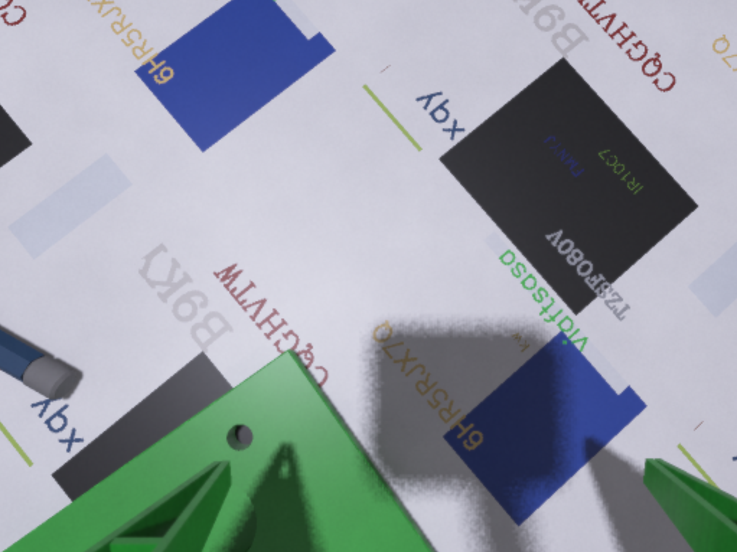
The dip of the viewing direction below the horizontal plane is 81°.
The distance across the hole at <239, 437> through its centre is 8 millimeters.
